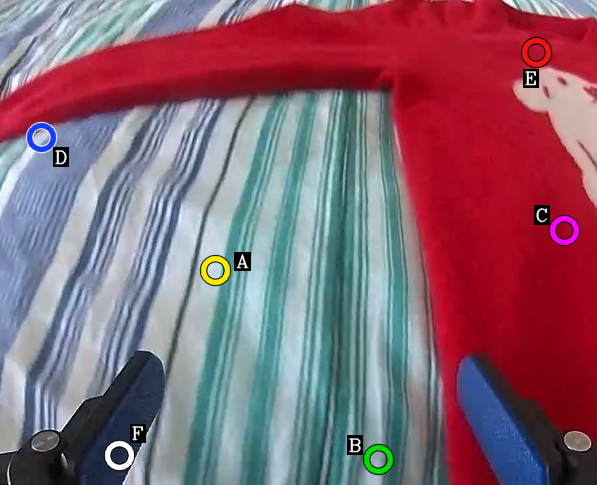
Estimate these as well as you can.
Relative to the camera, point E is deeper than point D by 7.9 centimeters.
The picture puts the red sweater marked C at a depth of 17.5 centimeters.
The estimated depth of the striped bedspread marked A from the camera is 16.8 centimeters.
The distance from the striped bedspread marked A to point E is 33.7 centimeters.
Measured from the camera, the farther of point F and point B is point B.
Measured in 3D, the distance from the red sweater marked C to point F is 20.9 centimeters.
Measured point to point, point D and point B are 25.6 centimeters apart.
